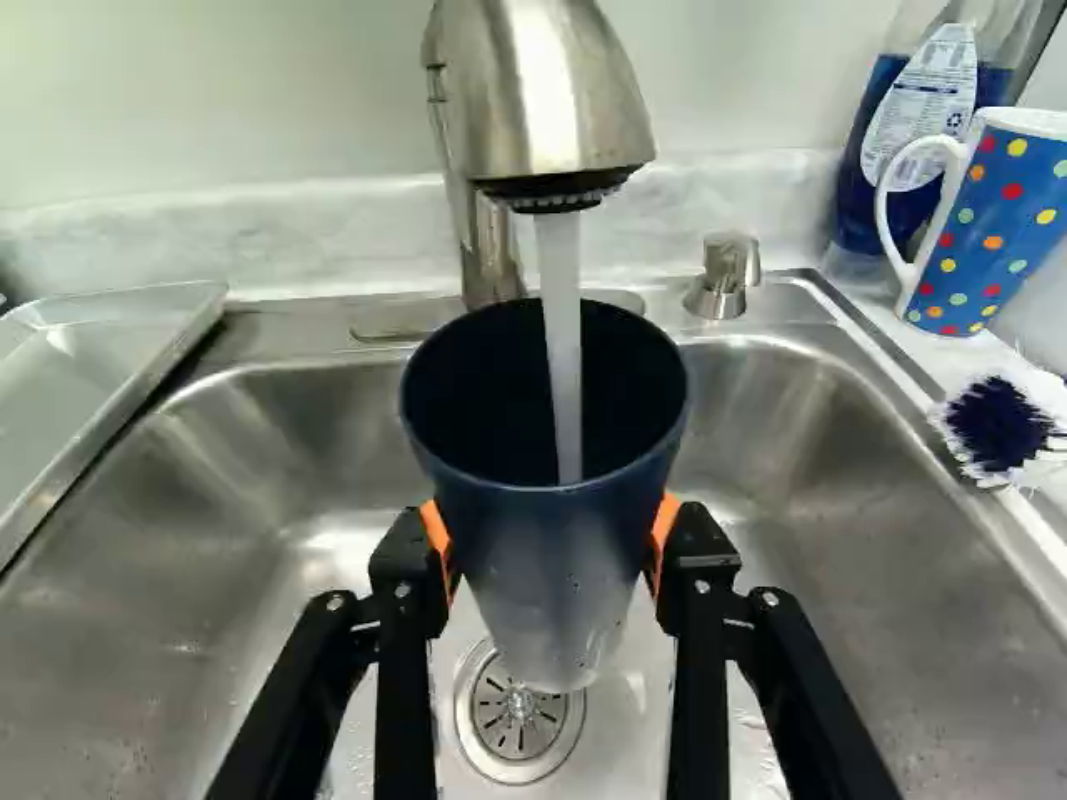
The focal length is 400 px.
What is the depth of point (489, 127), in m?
0.09
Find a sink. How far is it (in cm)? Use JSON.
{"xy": [250, 500], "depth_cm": 35.9}
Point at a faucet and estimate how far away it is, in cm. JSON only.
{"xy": [559, 92], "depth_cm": 8.9}
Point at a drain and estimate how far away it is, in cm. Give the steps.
Pixel: (520, 717)
Edges: (453, 690), (570, 754)
Apparent size = √((570 - 453)² + (754 - 690)²) = 133 px
True size ≈ 11.0 cm
Depth = focal length · true size / apparent size = 400 · 11.0 / 133 = 33.1 cm
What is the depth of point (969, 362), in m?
0.29
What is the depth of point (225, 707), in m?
0.32
